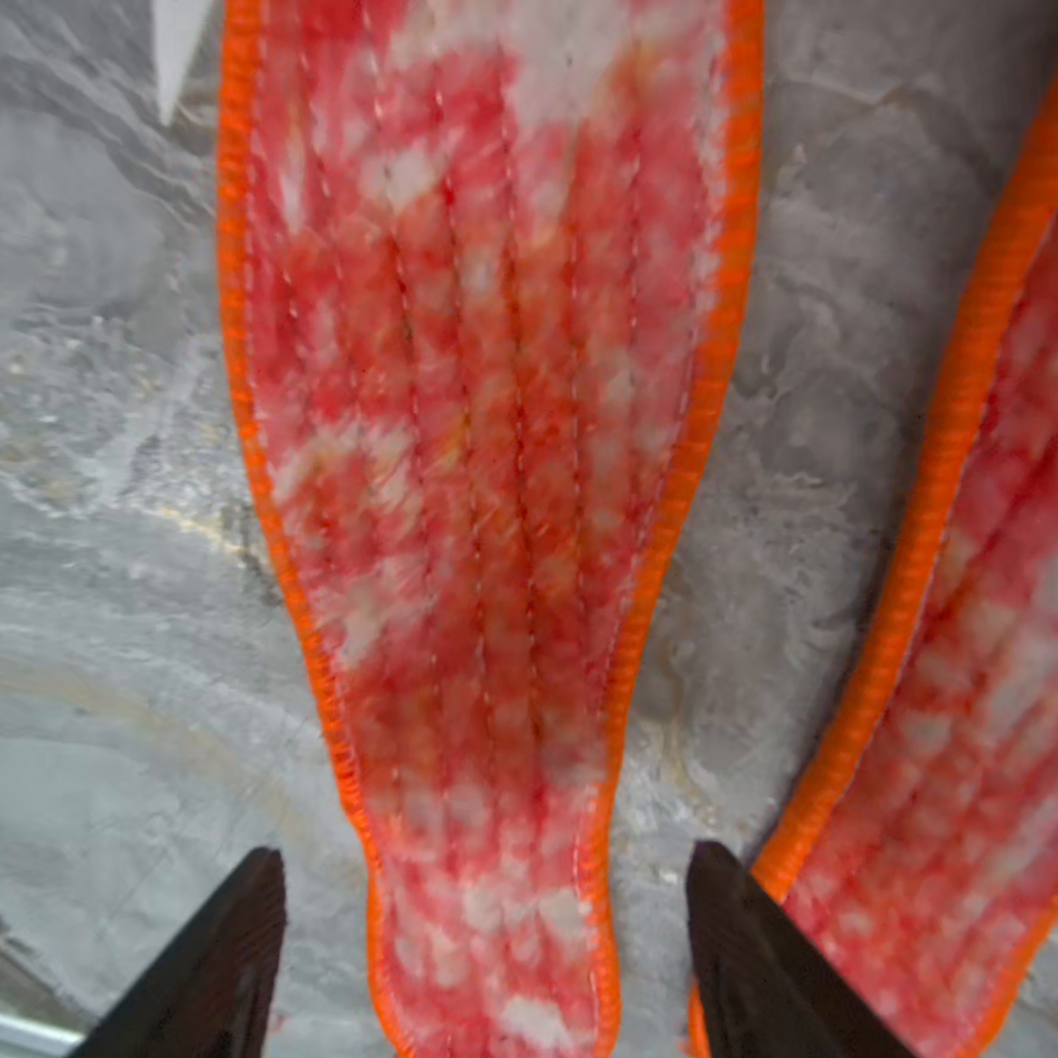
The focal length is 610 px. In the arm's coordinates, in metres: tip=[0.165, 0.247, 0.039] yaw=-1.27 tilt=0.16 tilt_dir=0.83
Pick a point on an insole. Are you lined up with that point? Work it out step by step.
Insole: pixel (485, 168)
Where the gripper would land: (504, 776)
Gap right in the image ≈ -0.005 m
Gap up in the image ≈ 0.097 m
Image right, in the arm's axes = (cos(yaw), sin(yaw)) = (cos(-1.27), sin(-1.27)) = (0.296, -0.955)
Image up, in the arm's axes = (-sin(yaw), cos(yaw)) = (0.955, 0.296)
Move = gap right × image right + gap up × image up = -0.005 × (0.296, -0.955) + 0.097 × (0.955, 0.296) = (0.091, 0.033) m
Goal = tip + move = (0.165, 0.247) + (0.091, 0.033) = (0.256, 0.280) m
Distance to move = √(0.091² + 0.033²) = 0.097 m
Lined up (within 0.02 m)? 0.097 ≥ 0.02, so no
